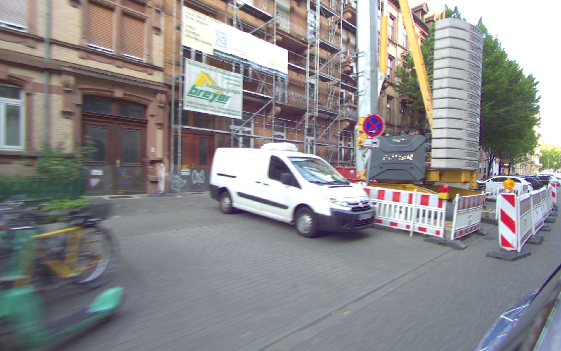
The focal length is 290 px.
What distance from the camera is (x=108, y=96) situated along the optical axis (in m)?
10.9

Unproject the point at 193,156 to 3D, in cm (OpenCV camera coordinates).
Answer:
(-386, -71, 1348)

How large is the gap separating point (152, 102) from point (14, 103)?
4214 millimetres

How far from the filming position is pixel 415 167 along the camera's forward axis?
9.12 meters

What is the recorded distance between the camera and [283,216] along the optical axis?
6.87m

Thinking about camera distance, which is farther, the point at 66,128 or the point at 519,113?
the point at 519,113

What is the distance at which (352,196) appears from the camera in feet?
20.4

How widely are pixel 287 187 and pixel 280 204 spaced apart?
18.1 inches

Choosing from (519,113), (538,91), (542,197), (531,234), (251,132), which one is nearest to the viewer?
(531,234)

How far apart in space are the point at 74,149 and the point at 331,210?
9.09m

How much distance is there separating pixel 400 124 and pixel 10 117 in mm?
26727

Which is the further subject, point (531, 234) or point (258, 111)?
point (258, 111)

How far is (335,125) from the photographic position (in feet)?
65.8

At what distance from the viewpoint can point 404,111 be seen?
1106 inches

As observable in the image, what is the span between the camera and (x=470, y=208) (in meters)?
6.88

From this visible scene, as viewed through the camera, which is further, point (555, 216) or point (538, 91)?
point (538, 91)

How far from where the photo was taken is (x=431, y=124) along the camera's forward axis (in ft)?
29.2

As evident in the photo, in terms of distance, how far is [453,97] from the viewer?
26.4 ft

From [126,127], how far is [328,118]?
12.6m

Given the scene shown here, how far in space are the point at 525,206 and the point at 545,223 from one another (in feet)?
10.4

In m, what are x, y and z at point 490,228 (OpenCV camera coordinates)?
(6.09, 1.54, 8.26)

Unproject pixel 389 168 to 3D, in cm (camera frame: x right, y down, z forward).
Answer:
(372, -11, 957)

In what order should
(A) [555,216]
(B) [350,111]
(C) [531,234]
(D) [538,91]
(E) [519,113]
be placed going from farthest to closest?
(D) [538,91], (E) [519,113], (B) [350,111], (A) [555,216], (C) [531,234]
